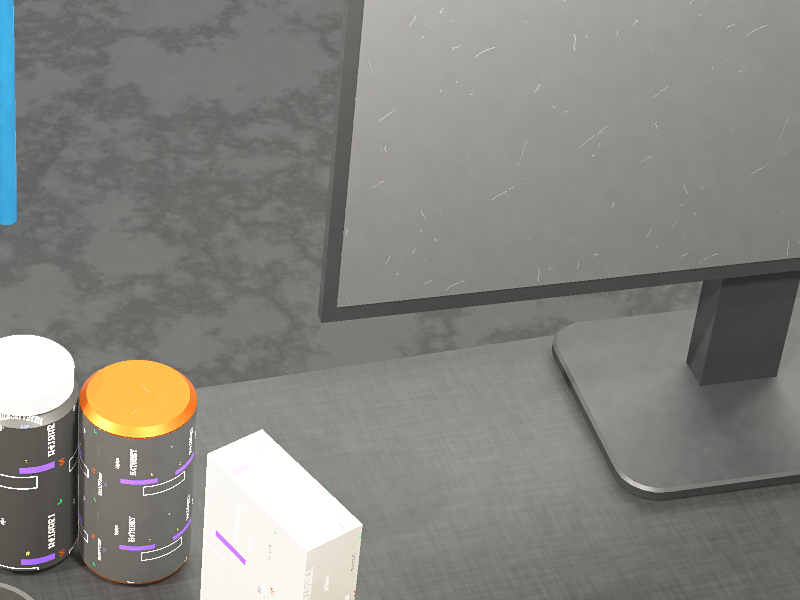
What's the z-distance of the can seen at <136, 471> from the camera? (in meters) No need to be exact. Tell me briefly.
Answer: Roughly 1.3m.
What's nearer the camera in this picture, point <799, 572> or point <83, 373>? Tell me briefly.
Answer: Should be point <799, 572>.
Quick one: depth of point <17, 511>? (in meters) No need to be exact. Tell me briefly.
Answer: Estimated at 1.3m.
